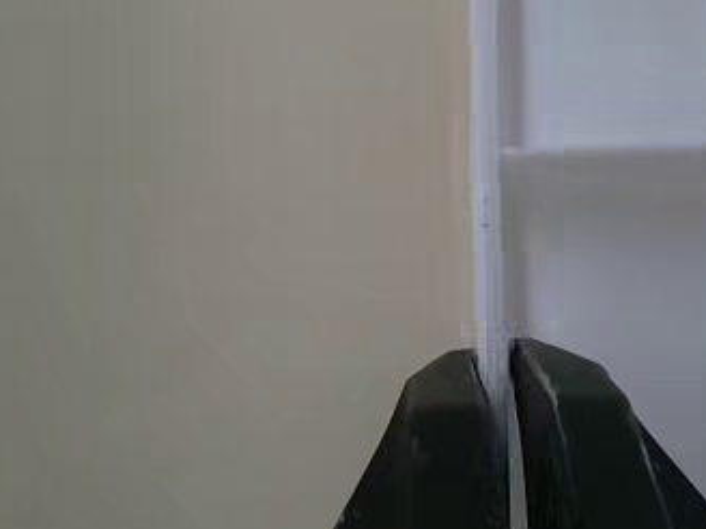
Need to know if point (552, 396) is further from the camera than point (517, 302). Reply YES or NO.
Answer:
NO
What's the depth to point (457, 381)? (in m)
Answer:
0.081 metres
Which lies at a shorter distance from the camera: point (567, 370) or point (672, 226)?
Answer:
point (567, 370)
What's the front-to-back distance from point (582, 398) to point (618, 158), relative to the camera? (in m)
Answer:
0.038 metres
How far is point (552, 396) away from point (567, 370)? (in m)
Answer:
0.006 metres
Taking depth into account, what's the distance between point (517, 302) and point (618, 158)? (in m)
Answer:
0.025 metres
